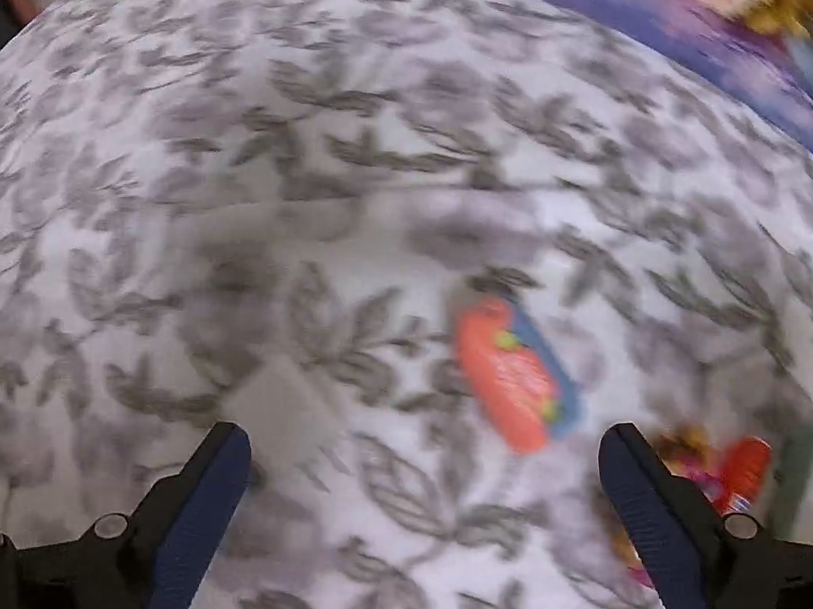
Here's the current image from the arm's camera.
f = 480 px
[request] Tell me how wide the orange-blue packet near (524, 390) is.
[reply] 4.1 cm
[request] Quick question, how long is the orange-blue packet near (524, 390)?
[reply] 7.3 cm
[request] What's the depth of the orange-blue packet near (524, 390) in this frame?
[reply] 20.2 cm
